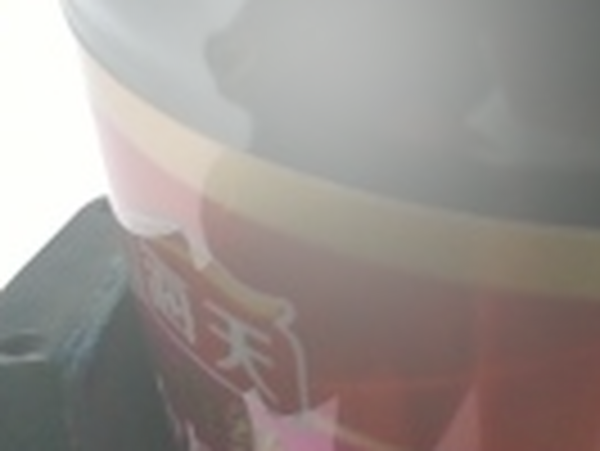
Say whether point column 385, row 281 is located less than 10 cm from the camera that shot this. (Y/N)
Y.

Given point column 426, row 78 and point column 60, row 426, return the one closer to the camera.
point column 426, row 78

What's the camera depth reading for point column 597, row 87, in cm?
4.6

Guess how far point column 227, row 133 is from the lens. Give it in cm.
5.6

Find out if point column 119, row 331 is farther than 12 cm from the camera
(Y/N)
N.

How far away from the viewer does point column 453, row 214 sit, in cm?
5.2

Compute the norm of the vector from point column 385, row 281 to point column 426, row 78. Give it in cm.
1.3

